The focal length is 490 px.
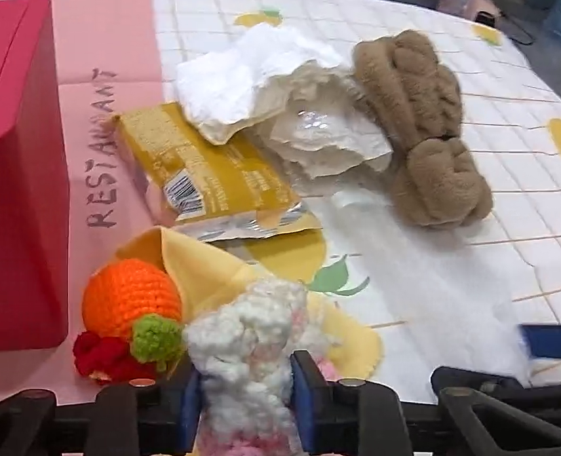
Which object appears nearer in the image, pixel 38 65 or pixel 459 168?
pixel 38 65

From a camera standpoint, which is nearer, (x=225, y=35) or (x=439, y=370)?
(x=439, y=370)

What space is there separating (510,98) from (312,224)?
0.338m

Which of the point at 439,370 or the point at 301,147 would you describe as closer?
the point at 439,370

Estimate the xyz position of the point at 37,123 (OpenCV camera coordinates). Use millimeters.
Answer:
(-89, -39, 162)

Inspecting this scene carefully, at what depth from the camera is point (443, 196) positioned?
0.265m

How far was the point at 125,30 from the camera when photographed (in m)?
0.412

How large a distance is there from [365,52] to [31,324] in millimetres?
223

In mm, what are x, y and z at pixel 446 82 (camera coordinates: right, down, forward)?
(106, -93, 290)

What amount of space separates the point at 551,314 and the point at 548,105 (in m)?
0.318

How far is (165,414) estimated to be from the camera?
3.73 inches

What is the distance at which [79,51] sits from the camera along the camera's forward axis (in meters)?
0.376

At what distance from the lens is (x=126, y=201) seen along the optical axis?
0.891 ft

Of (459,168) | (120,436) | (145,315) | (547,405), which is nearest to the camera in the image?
(120,436)

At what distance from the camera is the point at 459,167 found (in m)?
0.275

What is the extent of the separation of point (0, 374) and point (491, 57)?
60.3 cm

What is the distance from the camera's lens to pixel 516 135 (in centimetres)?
42.3

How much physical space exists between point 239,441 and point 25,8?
0.193 metres

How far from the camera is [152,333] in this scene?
0.175 metres

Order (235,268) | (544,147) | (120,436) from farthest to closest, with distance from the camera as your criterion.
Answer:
1. (544,147)
2. (235,268)
3. (120,436)

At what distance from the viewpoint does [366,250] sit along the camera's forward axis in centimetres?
28.1

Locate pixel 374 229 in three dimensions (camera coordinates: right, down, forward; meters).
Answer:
(0.057, 0.001, 0.294)

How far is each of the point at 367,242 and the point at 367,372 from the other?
0.287 feet
